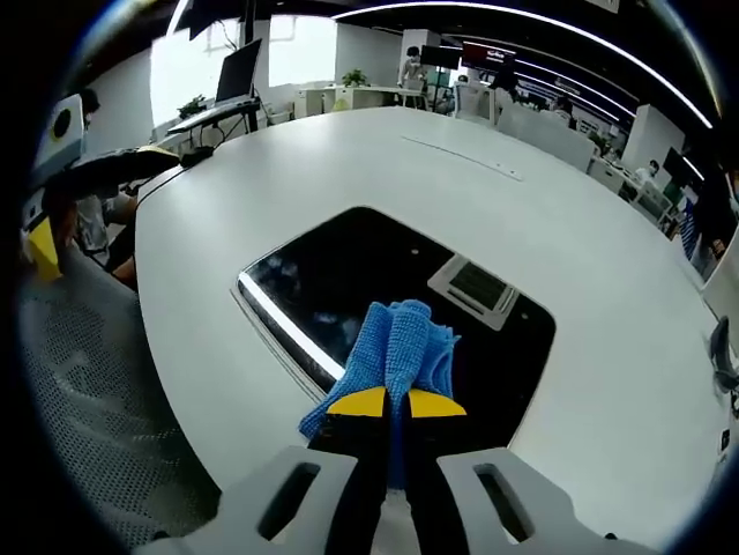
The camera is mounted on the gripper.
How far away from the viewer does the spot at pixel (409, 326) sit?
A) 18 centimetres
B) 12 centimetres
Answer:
B
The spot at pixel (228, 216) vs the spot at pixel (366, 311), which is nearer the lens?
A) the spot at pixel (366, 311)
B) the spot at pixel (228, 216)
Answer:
A
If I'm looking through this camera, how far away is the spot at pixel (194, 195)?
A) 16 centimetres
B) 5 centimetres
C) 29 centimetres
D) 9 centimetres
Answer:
C
